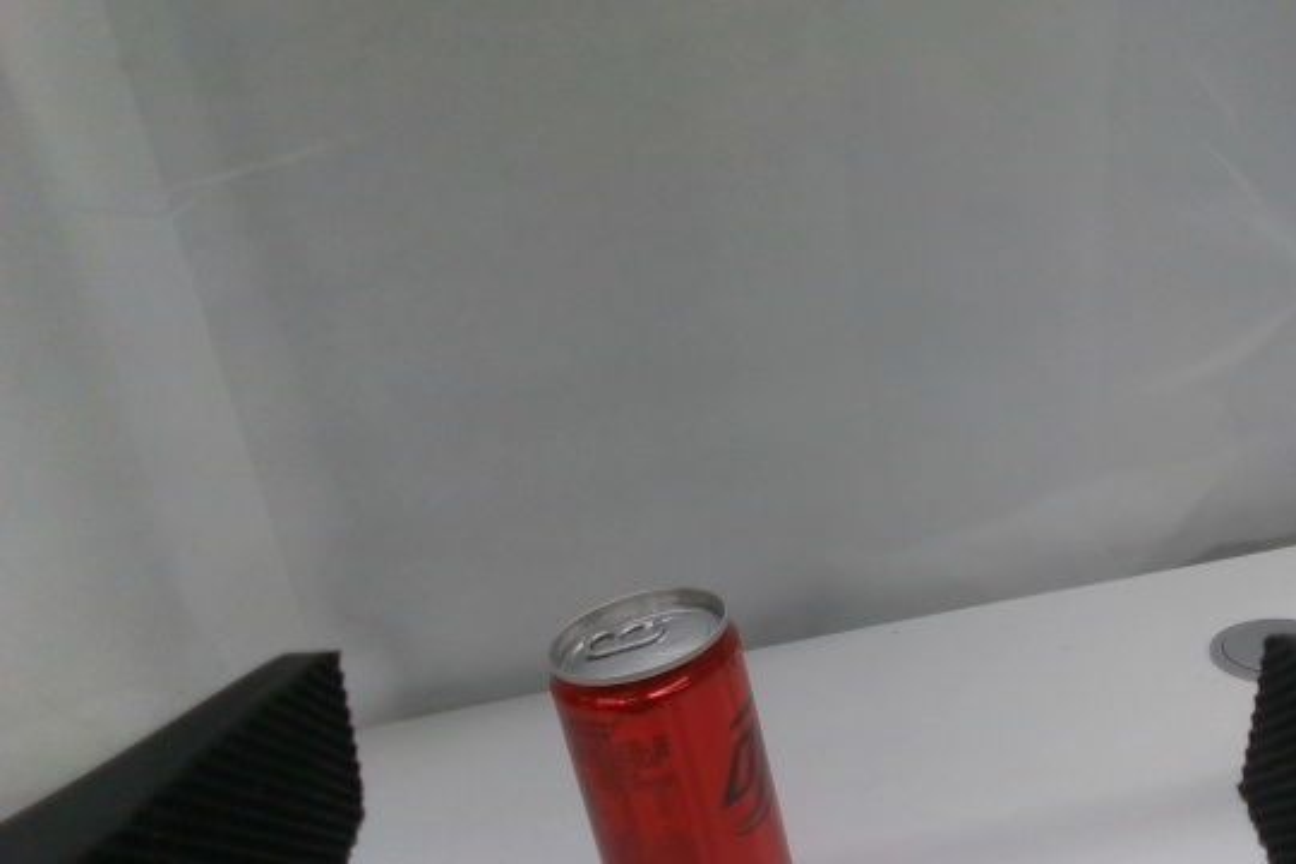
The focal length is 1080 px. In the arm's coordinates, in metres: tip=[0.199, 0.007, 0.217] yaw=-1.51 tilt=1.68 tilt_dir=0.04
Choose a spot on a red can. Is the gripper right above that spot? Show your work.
Red can: pixel (649, 682)
Going straight down, the gripper lands: below the image
Error right in the image ≈ -0.052 m
Error up in the image ≈ 0.159 m
Image right, in the arm's axes = (cos(yaw), sin(yaw)) = (cos(-1.51), sin(-1.51)) = (0.061, -0.998)
Image up, in the arm's axes = (-sin(yaw), cos(yaw)) = (0.998, 0.061)
Move = error right × image right + error up × image up = -0.052 × (0.061, -0.998) + 0.159 × (0.998, 0.061) = (0.156, 0.062) m
Target = tip + move = (0.199, 0.007) + (0.156, 0.062) = (0.355, 0.069) m
Distance to move = √(0.156² + 0.062²) = 0.168 m
Lined up (within 0.02 m)? 0.168 ≥ 0.02, so no
